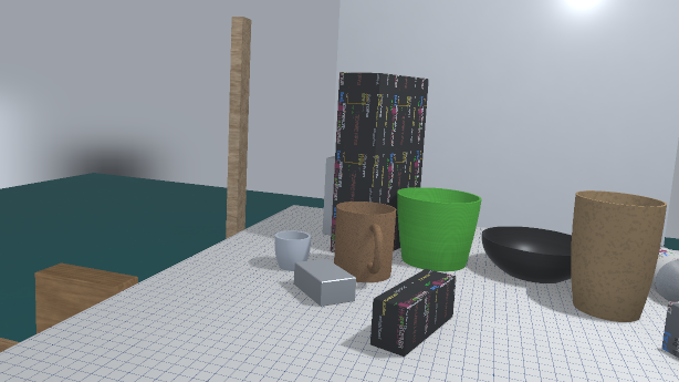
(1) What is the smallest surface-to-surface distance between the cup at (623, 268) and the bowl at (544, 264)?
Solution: 0.010m
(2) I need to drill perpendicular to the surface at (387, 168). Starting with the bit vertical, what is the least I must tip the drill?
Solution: 90°
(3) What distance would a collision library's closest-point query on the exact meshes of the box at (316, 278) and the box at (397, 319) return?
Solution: 0.066m
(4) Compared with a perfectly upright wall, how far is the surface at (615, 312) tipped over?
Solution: 10°
